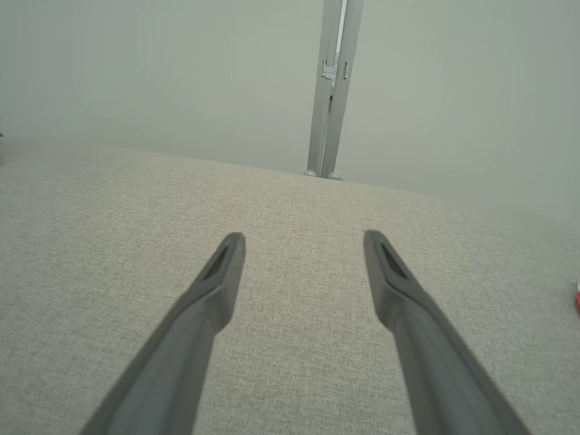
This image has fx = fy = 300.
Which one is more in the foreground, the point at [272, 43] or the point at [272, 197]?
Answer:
the point at [272, 197]
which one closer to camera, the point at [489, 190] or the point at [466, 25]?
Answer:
the point at [466, 25]
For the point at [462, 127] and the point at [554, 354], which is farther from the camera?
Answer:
the point at [462, 127]
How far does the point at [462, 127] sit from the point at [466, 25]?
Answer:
about 0.21 metres
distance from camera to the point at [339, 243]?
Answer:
about 0.31 metres
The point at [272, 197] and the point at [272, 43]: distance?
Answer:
about 0.45 metres
